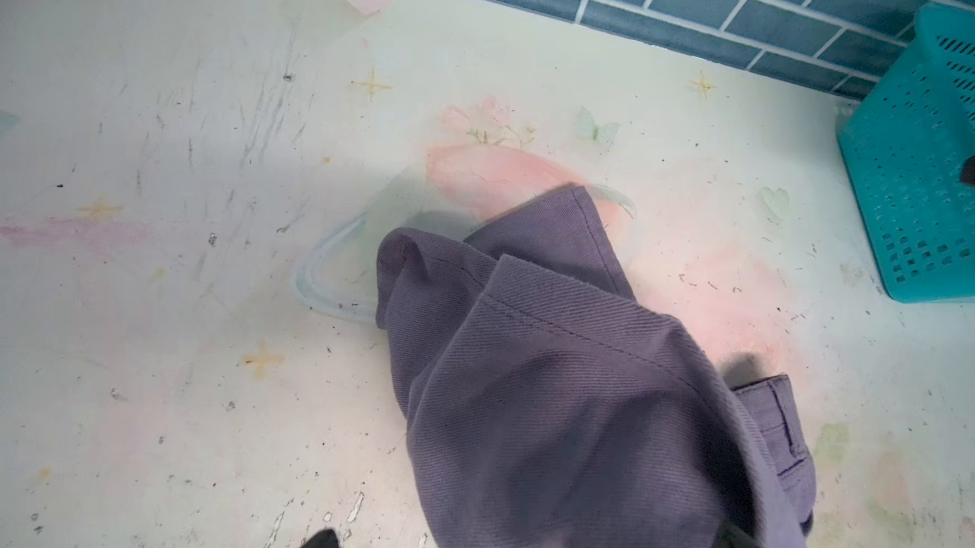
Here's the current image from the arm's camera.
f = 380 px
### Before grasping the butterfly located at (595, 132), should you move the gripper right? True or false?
true

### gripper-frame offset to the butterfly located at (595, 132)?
right: 6.0 centimeters; up: 6.7 centimeters; forward: 30.8 centimeters

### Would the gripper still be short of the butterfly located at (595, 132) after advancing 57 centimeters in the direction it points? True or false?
false

